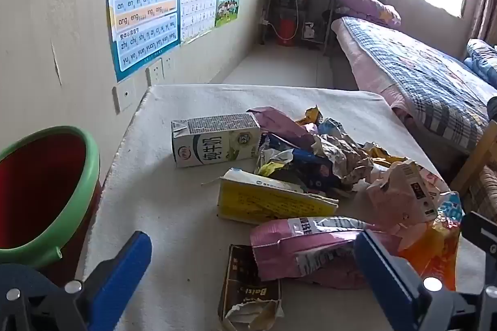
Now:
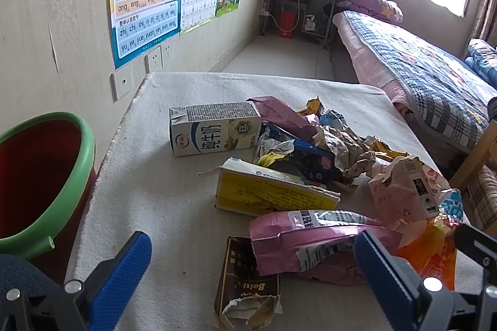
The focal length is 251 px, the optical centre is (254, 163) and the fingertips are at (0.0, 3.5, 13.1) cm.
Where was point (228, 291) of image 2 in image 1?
[231, 297]
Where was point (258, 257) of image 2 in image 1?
[259, 264]
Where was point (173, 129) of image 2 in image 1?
[175, 141]
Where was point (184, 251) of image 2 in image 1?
[188, 259]
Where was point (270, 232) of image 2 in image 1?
[270, 239]
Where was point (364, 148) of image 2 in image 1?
[362, 155]
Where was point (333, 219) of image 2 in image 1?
[332, 226]
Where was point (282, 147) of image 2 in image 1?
[281, 156]
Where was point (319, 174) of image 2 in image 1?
[318, 181]
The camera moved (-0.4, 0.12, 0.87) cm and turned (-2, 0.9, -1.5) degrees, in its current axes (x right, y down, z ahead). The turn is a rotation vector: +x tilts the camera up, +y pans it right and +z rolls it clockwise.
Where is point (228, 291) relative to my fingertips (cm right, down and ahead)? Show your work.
Match in image 1: (231, 297)
Lens distortion: too large to triangulate
Depth by eye ≈ 18.0 cm
Right of the camera ≈ -2.1 cm
Down from the camera ≈ 10.3 cm
From the fingertips = (right, down, depth) − fingertips = (-2.1, 10.3, 18.0) − (0.0, 3.5, 13.1) = (-2.1, 6.8, 4.9) cm
Between the fingers? no
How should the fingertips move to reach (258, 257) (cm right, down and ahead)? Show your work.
Match in image 1: (259, 264)
Lens distortion: small
Without the rotation = (259, 264) rotated by (2, -0.9, 1.5) degrees = (253, 254)
Shift in x = 253 − 258 = -5 px, too small to triangulate
Depth by eye ≈ 19.6 cm
Right of the camera ≈ 0.3 cm
Down from the camera ≈ 7.8 cm
From the fingertips = (right, down, depth) − fingertips = (0.3, 7.8, 19.6) − (0.0, 3.5, 13.1) = (0.3, 4.3, 6.5) cm
Between the fingers? no
